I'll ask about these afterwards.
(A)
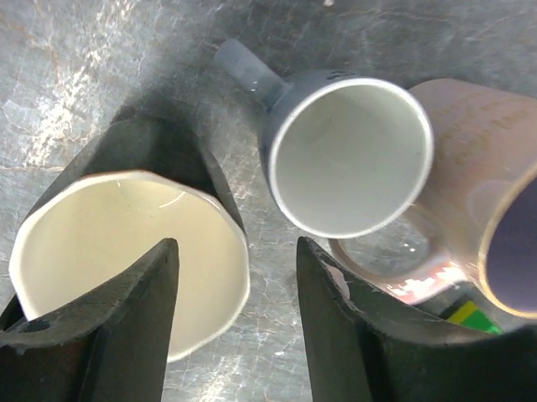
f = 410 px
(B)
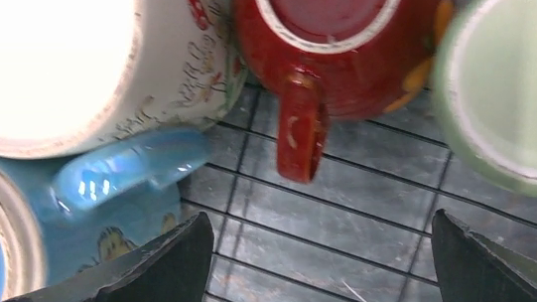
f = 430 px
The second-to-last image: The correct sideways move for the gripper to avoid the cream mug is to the left.
